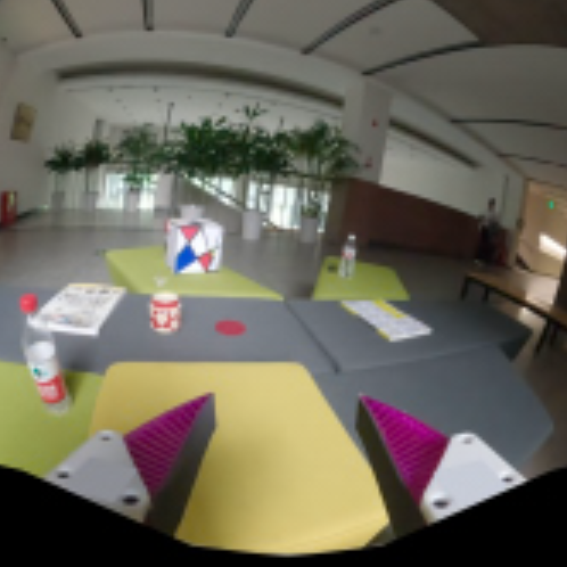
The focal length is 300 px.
Say how far the point at (377, 107) is from the point at (384, 97). Give it in m.
Approximately 0.29 m.
What's the depth of the point at (59, 134) in this frame, in m?
Approximately 4.76 m.
I want to know how far the point at (216, 169) is from the camera. Give it in m.
Approximately 3.66 m.
depth of the point at (192, 230)
Give it in m.
Approximately 1.18 m.
Which lies at the greater depth: the point at (377, 107) or the point at (247, 483)?
The point at (377, 107).
Please tell me the depth of the point at (322, 87) as seen from the camera. Give it in m.
Approximately 4.82 m.
Does the point at (384, 97) fall at a range of less than 6 m from the camera? Return a boolean.
True
